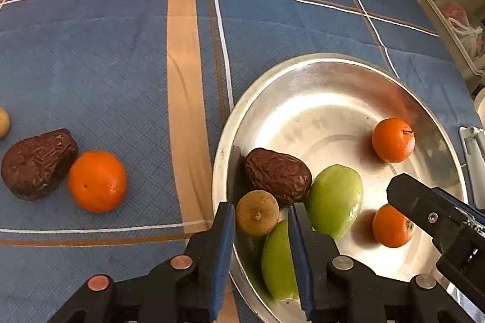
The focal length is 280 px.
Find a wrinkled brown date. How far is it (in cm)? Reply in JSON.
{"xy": [276, 175], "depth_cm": 16.1}
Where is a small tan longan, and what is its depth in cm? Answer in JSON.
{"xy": [257, 212], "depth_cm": 14.5}
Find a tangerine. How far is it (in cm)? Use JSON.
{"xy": [97, 180], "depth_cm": 12.7}
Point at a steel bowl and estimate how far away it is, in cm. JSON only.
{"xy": [325, 81], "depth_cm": 21.4}
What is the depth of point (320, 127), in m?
0.21
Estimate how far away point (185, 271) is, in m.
0.07
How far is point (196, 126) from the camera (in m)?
0.18
